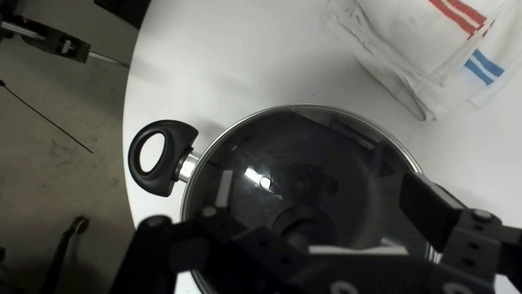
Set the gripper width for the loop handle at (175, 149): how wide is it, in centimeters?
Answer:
5.4 cm, roughly.
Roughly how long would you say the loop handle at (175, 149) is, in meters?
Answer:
Roughly 0.078 m at its longest.
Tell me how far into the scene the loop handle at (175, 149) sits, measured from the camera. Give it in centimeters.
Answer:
Maybe 30.4 cm.
